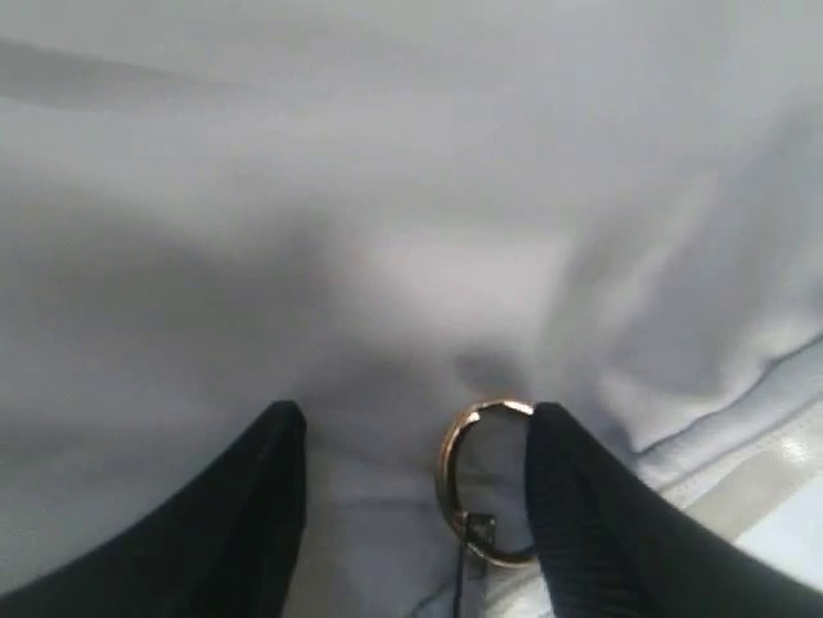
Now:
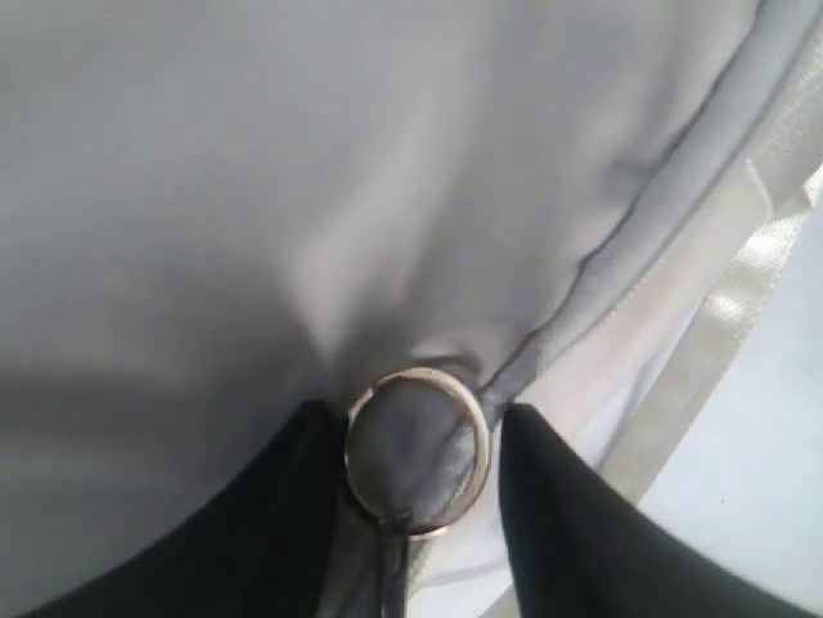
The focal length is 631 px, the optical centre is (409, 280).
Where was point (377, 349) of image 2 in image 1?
[501, 376]
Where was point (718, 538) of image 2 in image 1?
out of view
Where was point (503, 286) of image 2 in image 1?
[625, 361]
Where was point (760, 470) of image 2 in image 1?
out of view
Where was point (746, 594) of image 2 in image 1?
on the gripper
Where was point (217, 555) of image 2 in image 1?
on the gripper
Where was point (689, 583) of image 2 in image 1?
on the gripper
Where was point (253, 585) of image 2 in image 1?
on the gripper
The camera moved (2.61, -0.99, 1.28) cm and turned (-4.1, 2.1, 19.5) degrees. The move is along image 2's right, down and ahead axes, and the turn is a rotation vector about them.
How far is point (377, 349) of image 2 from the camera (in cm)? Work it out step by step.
In image 1: (501, 376)
Lens distortion: small
With the camera's turn undone = (501, 376) rotated by (4.1, -2.1, -19.5) degrees = (496, 299)
Disparity in x = 496 - 377 = 119 px
Pixels from centre = 496 - 409 = 87 px
Depth = (focal length * move right - pixels from centre * move ahead) / disparity = (631 * 2.61 - 87 * 1.28) / 119 = (1646.91 - 111.36) / 119 = 1535.55 / 119 = 12.9 cm
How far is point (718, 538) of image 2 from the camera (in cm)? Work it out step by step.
In image 1: out of view, so can't triangulate
Depth: about 26.3 cm
